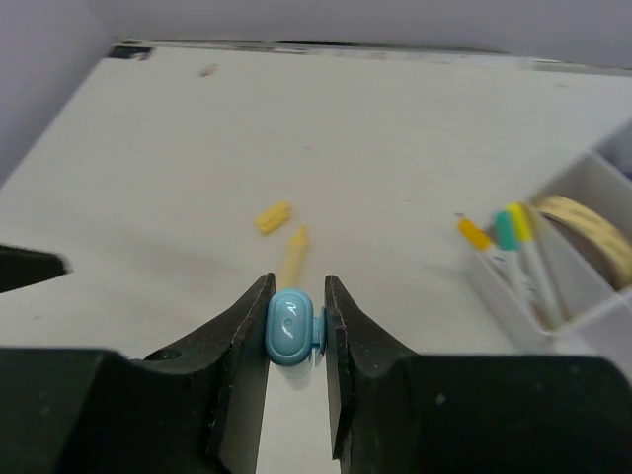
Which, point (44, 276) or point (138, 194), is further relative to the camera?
point (138, 194)

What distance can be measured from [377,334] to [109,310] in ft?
1.53

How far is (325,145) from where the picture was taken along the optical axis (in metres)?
0.50

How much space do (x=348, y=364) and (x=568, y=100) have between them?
1.622ft

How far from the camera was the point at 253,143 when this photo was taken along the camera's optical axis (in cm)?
53.0

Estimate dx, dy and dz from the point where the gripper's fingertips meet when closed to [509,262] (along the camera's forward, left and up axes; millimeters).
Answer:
(154, -158, 1)

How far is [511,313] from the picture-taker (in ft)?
1.02

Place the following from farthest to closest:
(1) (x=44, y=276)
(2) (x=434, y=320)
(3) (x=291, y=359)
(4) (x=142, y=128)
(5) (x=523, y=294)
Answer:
(4) (x=142, y=128) → (2) (x=434, y=320) → (5) (x=523, y=294) → (1) (x=44, y=276) → (3) (x=291, y=359)

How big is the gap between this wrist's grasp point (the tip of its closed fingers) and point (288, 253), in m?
0.28

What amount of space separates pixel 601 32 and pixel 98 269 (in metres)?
0.68

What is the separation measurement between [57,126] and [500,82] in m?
0.71

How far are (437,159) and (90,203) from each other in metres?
0.49

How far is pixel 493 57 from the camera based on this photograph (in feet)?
1.65

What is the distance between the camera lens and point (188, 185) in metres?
0.53

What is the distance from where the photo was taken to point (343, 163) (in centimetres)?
47.6

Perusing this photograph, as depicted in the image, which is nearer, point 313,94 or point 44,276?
point 44,276

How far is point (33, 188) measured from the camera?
24.12 inches

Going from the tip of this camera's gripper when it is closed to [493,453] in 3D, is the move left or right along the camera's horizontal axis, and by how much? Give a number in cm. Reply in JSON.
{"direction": "right", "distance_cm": 2.0}

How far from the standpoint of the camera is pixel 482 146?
43.6cm

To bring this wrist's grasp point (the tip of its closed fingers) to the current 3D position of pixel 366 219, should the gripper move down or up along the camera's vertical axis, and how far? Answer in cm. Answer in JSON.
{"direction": "up", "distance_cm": 4.2}

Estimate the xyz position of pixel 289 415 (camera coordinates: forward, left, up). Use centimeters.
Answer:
(36.1, 2.5, -16.2)

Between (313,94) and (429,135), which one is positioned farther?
(313,94)

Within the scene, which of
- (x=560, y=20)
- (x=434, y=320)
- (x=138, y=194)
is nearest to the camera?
(x=434, y=320)

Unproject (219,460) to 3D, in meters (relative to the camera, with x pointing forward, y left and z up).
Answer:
(0.074, 0.019, -0.042)

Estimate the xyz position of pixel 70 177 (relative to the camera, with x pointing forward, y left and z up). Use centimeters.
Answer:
(60.0, 38.5, 10.2)

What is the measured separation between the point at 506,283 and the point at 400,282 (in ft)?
0.34

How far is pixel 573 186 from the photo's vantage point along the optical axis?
0.976ft
